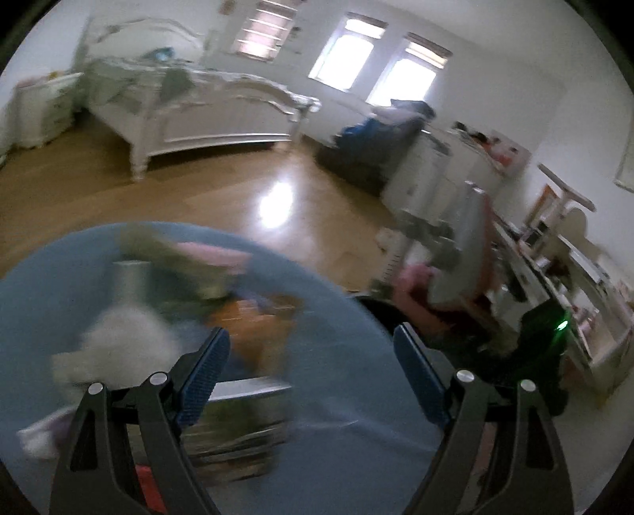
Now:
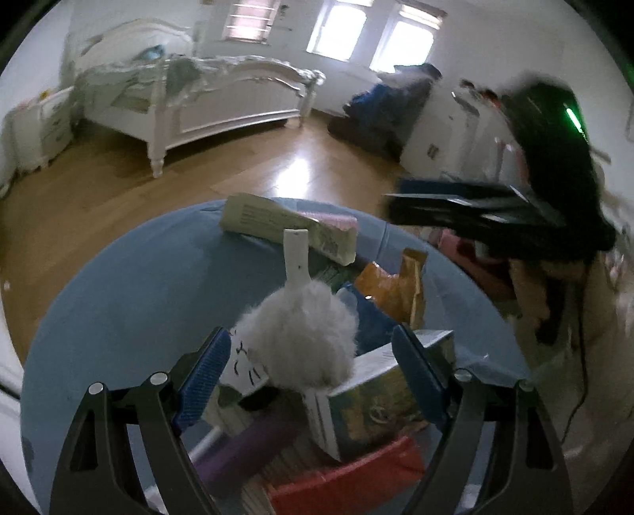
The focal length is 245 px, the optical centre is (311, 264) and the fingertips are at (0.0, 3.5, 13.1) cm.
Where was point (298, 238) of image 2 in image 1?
[126, 270]
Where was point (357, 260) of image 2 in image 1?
[230, 296]
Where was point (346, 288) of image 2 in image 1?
[198, 321]
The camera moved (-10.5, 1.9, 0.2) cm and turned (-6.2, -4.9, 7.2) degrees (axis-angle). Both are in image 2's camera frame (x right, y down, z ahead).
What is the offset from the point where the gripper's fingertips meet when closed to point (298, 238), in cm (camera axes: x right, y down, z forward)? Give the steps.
In image 1: (126, 270)
Lens distortion: too large to triangulate
Estimated depth: about 13.5 cm
Right of the camera = (x - centre x) * depth / focal length = (298 - 311) * 13.5 / 245 = -0.7 cm
Down from the camera = (y - centre y) * depth / focal length = (238 - 264) * 13.5 / 245 = -1.4 cm
From the fingertips = (right, down, depth) - fingertips = (-0.7, -1.4, 13.5) - (0.0, 3.5, 13.1) = (-0.7, -4.9, 0.4) cm
Between the fingers? no
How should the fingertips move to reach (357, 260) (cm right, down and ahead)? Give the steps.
In image 1: (230, 296)
Lens distortion: small
Without the rotation = (230, 296) rotated by (6.2, 4.9, -7.2) degrees = (256, 277)
Parallax in x = 256 - 357 = -101 px
Pixels from centre = 256 - 311 = -55 px
Depth = (focal length * move right - pixels from centre * move ahead) / parallax = (245 * (-10.5) - (-55) * 0.2) / (-101) = (-2572.5 - (-11)) / (-101) = -2561.5 / (-101) = 25.4 cm
Right of the camera: about 4.9 cm
Down from the camera: about -0.4 cm
From the fingertips = (right, down, depth) - fingertips = (4.9, -0.4, 25.4) - (0.0, 3.5, 13.1) = (4.9, -3.9, 12.3) cm
Between the fingers? no
